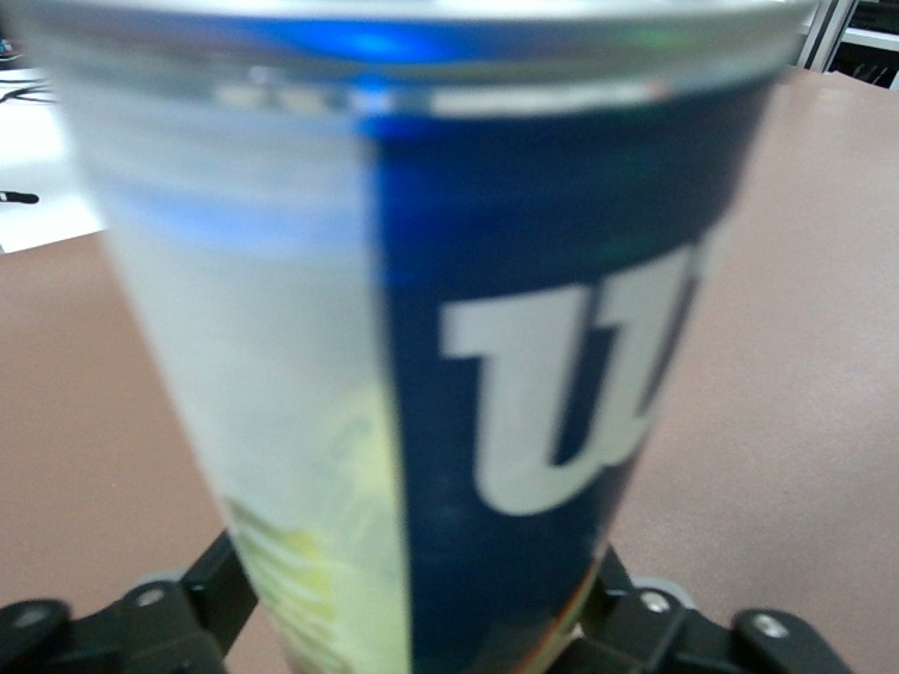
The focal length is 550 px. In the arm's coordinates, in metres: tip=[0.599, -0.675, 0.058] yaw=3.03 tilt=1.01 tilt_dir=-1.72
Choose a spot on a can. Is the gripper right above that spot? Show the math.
Can: at (423, 351)
Going straight down, the gripper lands at: (419, 548)
Error right in the image ~ 0.000 m
Error up in the image ~ -0.016 m (as if seen from straight overhead; perspective puts the point's pixel above the landing spot)
Image right, in the arm's axes = (cos(yaw), sin(yaw)) = (cos(3.03), sin(3.03)) = (-0.994, 0.111)
Image up, in the arm's axes = (-sin(yaw), cos(yaw)) = (-0.111, -0.994)
Move = error right * image right + error up * image up = 0.000 * (-0.994, 0.111) + (-0.016) * (-0.111, -0.994) = (0.002, 0.016) m
Goal = tip + move = (0.599, -0.675) + (0.002, 0.016) = (0.601, -0.659) m
Distance to move = sqrt(0.002**2 + 0.016**2) = 0.016 m
Lined up (within 0.02 m)? 0.016 < 0.02, so yes
